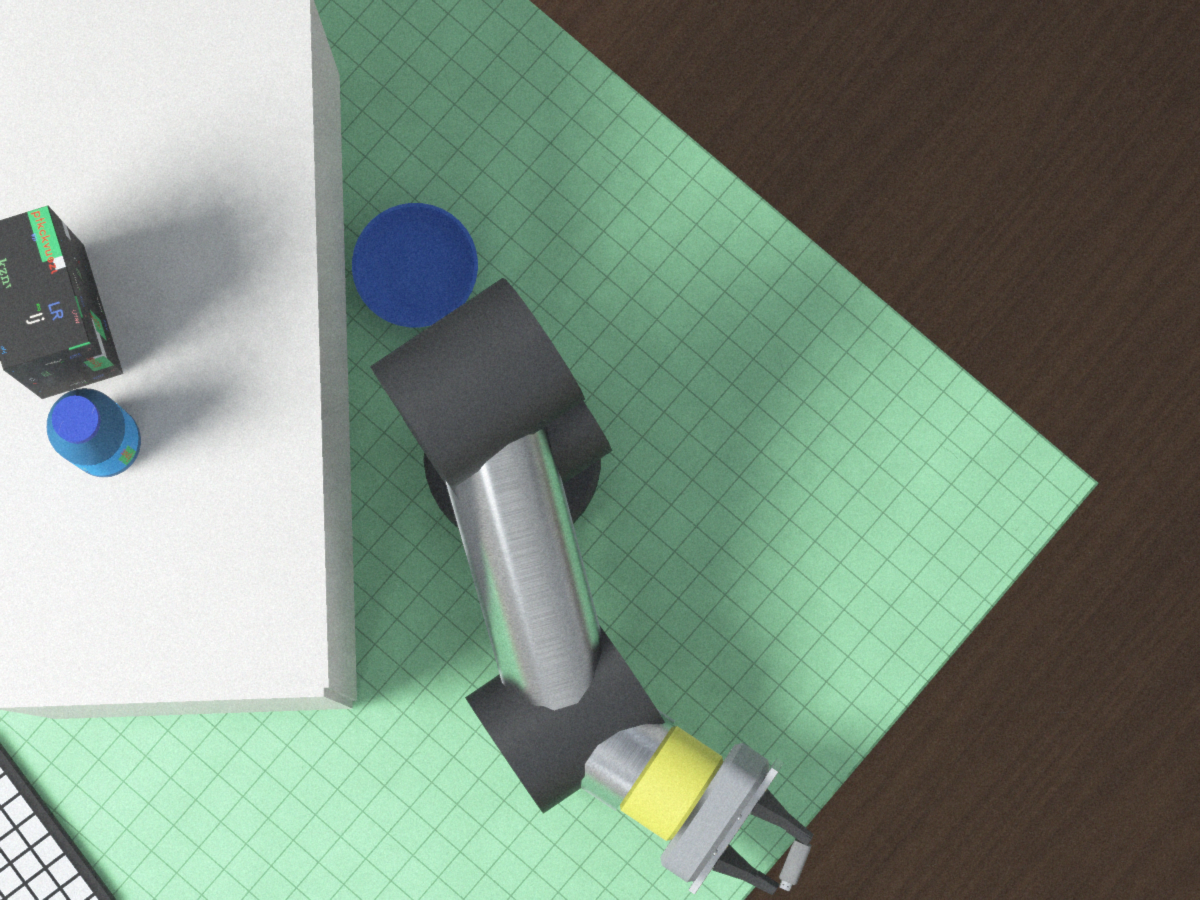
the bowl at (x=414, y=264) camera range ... 2.7m
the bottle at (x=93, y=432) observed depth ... 2.3m
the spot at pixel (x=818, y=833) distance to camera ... 3.6m
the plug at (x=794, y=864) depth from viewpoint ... 2.6m
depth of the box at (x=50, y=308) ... 2.2m
